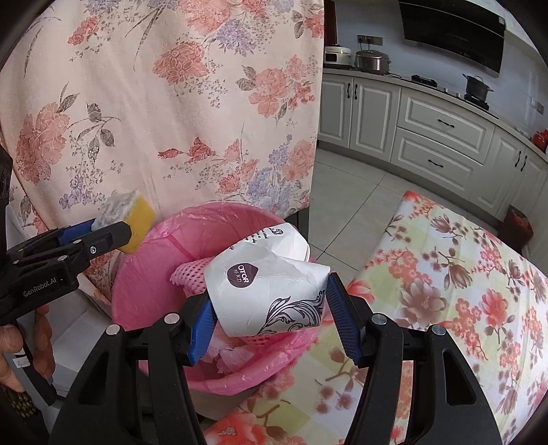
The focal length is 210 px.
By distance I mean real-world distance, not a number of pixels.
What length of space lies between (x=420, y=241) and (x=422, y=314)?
0.436ft

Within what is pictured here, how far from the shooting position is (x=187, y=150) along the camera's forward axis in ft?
1.031

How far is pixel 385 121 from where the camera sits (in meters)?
1.288

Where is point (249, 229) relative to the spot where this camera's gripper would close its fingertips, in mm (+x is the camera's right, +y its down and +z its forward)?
(-38, -32, 170)

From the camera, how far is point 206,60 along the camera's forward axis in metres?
0.238

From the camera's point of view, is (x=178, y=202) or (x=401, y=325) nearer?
(x=401, y=325)

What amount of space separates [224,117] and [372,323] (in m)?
0.361

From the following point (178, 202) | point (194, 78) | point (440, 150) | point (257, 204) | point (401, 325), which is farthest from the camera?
point (440, 150)

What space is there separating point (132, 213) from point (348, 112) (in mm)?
1742

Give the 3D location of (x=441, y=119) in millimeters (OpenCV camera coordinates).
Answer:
(1127, -720, 955)

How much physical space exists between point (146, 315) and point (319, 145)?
77.96 inches

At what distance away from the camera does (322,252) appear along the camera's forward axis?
3.520 feet

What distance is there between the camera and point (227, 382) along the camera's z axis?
0.126 m

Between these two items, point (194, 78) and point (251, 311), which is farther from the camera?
point (194, 78)

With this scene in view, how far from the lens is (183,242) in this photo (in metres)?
0.304

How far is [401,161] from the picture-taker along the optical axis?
1382mm

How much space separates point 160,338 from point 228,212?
9.40 inches

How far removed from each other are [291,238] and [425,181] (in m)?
1.706

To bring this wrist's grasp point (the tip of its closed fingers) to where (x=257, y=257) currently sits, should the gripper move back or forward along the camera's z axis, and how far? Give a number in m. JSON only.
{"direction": "back", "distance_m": 0.022}

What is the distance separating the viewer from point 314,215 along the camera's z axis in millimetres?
1273

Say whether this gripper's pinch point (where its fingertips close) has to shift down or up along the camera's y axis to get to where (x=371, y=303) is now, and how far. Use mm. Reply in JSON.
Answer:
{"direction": "down", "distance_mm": 63}

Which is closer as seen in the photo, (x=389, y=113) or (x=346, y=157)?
(x=389, y=113)

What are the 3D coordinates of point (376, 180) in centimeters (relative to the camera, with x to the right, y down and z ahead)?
(78.3, -35.8, 148.2)

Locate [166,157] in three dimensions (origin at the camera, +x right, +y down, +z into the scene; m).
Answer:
(-0.176, -0.111, 0.297)

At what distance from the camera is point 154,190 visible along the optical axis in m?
0.307

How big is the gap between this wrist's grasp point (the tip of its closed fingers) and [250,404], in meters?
0.163

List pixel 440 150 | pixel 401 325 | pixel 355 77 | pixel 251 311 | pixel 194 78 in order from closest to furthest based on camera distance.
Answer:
pixel 251 311
pixel 401 325
pixel 194 78
pixel 440 150
pixel 355 77
